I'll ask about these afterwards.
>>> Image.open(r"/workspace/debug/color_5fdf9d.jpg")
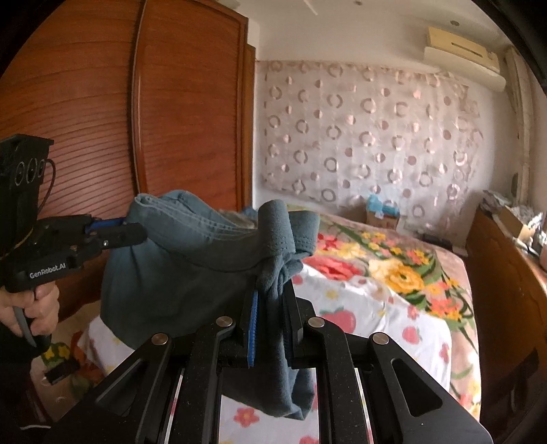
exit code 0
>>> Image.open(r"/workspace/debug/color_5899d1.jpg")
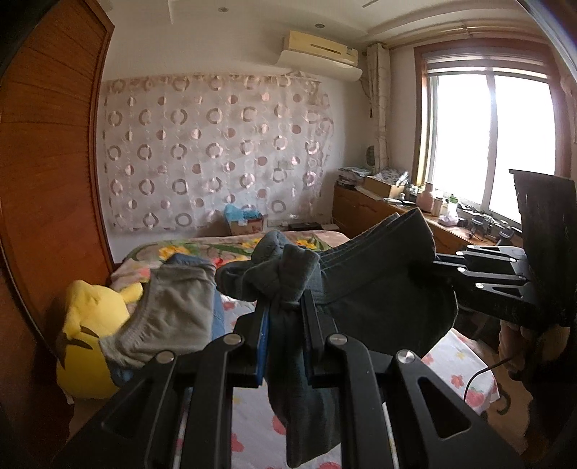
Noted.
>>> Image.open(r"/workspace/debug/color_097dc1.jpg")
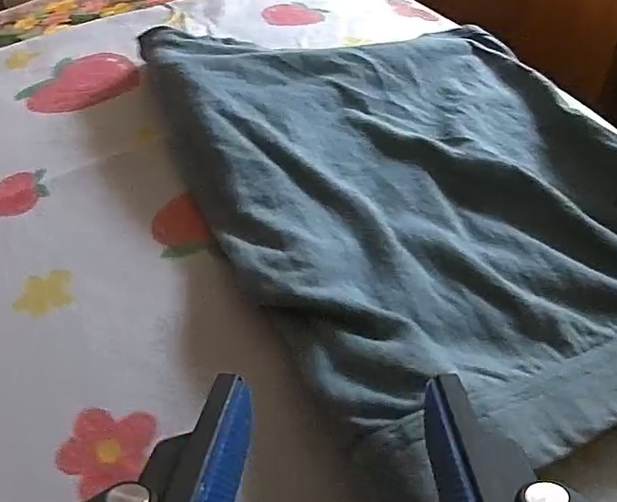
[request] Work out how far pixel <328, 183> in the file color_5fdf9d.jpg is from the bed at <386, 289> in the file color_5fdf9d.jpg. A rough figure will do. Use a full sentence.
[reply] Pixel <328, 183> in the file color_5fdf9d.jpg and the bed at <386, 289> in the file color_5fdf9d.jpg sit about 1.52 m from each other.
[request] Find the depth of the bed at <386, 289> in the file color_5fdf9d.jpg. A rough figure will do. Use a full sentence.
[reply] The depth of the bed at <386, 289> in the file color_5fdf9d.jpg is 0.66 m.
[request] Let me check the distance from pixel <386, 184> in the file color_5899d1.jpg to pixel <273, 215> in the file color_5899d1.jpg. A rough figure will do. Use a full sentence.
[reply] A string stretched from pixel <386, 184> in the file color_5899d1.jpg to pixel <273, 215> in the file color_5899d1.jpg would measure 1.13 m.
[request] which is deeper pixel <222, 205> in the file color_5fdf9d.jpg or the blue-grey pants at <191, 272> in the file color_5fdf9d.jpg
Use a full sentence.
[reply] Depth comparison of pixel <222, 205> in the file color_5fdf9d.jpg and the blue-grey pants at <191, 272> in the file color_5fdf9d.jpg: the farther is pixel <222, 205> in the file color_5fdf9d.jpg.
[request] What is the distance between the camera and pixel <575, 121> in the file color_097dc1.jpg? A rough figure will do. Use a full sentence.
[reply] Seen from the camera, pixel <575, 121> in the file color_097dc1.jpg lies at a depth of 0.26 m.
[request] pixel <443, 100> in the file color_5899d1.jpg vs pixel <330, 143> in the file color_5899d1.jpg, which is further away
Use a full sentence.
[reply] Of the two, pixel <443, 100> in the file color_5899d1.jpg and pixel <330, 143> in the file color_5899d1.jpg, the farther is pixel <330, 143> in the file color_5899d1.jpg.
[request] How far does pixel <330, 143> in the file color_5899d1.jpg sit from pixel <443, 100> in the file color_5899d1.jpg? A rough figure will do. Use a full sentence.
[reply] The direct distance between pixel <443, 100> in the file color_5899d1.jpg and pixel <330, 143> in the file color_5899d1.jpg works out to 1.30 m.
